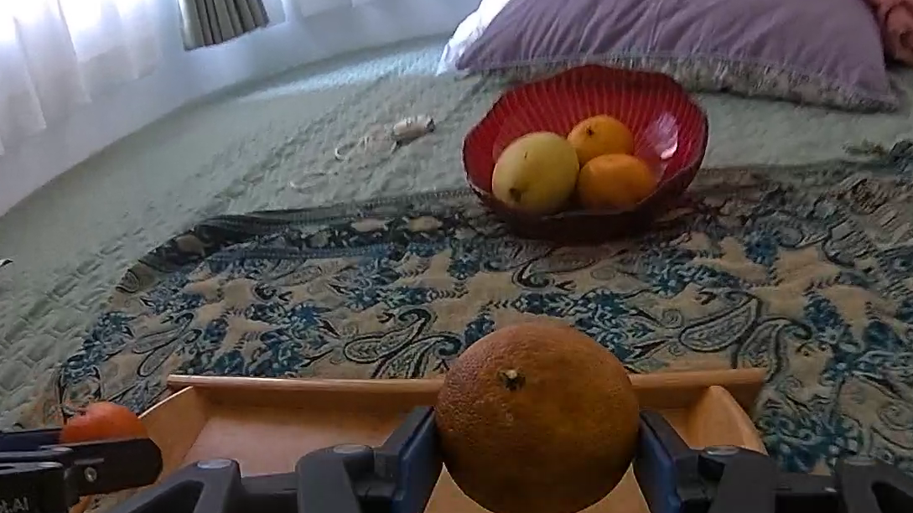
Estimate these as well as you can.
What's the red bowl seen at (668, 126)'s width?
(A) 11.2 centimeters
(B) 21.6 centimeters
B
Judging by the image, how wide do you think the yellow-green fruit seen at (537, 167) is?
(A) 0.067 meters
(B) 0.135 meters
A
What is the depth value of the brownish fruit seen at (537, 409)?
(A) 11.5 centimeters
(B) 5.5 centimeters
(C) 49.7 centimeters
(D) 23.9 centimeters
A
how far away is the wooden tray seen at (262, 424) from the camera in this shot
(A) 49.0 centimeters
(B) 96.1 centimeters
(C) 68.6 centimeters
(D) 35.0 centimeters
D
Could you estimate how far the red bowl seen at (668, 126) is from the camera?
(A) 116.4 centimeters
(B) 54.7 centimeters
B
